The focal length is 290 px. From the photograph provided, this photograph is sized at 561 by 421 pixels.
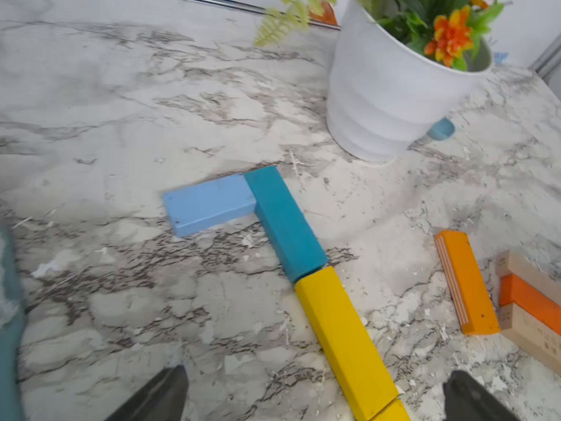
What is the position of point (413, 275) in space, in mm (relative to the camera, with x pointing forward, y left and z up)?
(240, -118, -53)

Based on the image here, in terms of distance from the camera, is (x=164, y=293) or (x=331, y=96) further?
(x=331, y=96)

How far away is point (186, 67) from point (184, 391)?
0.29 m

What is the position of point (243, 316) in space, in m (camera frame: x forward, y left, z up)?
(0.196, 0.024, -0.067)

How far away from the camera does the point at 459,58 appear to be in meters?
0.20

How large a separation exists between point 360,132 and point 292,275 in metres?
0.14

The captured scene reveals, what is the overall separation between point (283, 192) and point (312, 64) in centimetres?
20.6

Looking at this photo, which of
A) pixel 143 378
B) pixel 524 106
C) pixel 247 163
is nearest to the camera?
pixel 143 378

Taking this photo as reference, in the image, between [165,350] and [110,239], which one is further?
[110,239]

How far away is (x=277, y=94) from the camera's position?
316 millimetres

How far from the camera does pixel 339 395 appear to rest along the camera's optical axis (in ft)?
0.60

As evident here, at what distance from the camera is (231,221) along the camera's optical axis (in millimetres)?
229

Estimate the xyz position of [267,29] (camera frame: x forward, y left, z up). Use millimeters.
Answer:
(229, 9, 131)

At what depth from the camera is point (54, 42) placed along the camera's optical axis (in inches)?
11.14

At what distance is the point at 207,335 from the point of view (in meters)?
0.19

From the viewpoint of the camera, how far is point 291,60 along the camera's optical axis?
35.3 centimetres

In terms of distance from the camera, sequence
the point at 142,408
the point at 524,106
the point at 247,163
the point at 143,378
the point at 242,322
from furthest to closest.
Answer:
the point at 524,106
the point at 247,163
the point at 242,322
the point at 143,378
the point at 142,408

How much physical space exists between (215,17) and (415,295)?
1.193 feet

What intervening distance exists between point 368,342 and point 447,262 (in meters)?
0.12

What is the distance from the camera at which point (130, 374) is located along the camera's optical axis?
17.0 cm

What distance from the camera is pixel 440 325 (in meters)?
0.22

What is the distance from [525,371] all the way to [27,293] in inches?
14.12

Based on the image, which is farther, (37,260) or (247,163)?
(247,163)
